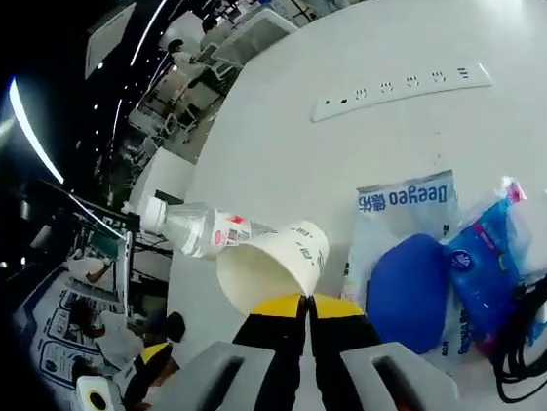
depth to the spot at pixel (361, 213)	19.7 cm
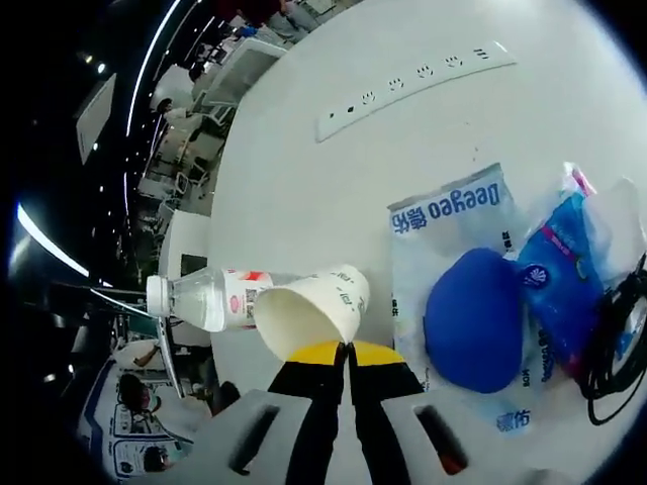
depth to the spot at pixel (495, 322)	11.6 cm
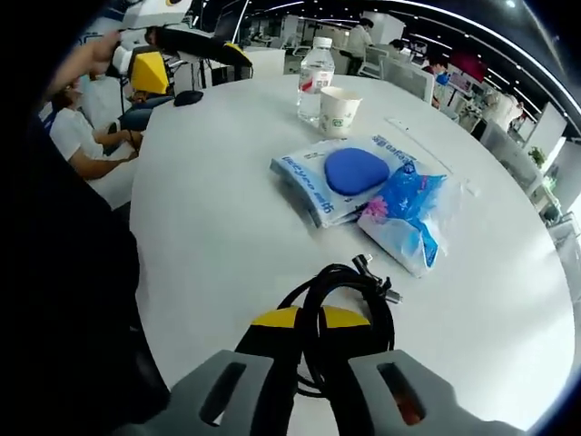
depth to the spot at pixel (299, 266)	18.7 cm
